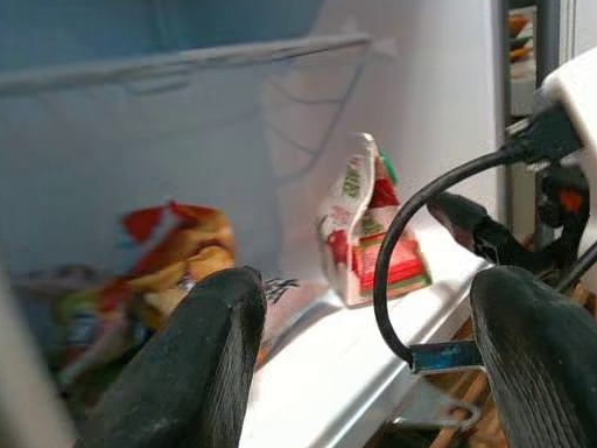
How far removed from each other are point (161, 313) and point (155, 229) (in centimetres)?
5.4

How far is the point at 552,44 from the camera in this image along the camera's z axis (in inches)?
13.28

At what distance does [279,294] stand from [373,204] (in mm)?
94

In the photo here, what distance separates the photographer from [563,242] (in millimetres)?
211

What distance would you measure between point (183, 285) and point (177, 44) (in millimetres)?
357

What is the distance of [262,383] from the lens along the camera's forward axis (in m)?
0.285

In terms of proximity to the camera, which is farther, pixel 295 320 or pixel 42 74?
pixel 295 320

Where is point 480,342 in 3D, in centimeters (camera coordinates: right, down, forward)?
(3.8, 2.5, 9.6)

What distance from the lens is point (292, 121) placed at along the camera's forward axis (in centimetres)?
48.7

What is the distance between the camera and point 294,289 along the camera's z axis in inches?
12.73

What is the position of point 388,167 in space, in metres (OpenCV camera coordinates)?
(0.068, -0.042, 0.351)

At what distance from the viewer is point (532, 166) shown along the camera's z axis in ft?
0.580

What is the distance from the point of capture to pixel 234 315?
0.257 ft

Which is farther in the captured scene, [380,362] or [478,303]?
[380,362]

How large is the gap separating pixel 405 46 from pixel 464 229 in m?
0.209

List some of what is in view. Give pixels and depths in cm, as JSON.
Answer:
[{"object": "bags", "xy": [177, 257], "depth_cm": 26.4}, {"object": "carton", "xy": [363, 228], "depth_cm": 34.3}]

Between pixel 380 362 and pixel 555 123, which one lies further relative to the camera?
pixel 380 362

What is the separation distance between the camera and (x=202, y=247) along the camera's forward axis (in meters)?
0.266
